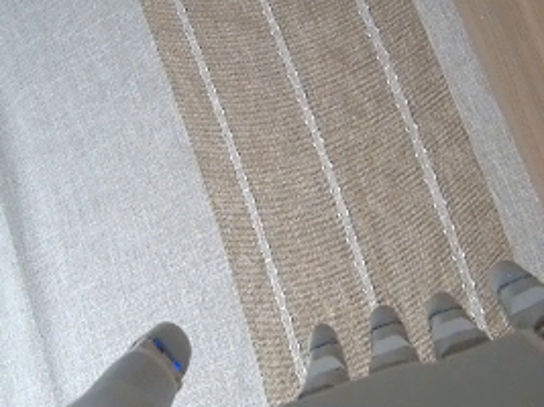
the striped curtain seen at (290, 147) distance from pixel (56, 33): 16 in.
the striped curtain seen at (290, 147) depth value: 22 in.
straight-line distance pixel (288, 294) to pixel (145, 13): 16 in.
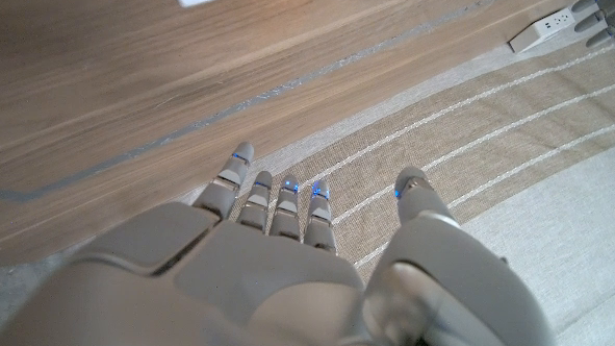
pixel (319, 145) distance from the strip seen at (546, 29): 28 in.
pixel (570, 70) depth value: 27 in.
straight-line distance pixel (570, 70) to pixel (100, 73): 42 in.
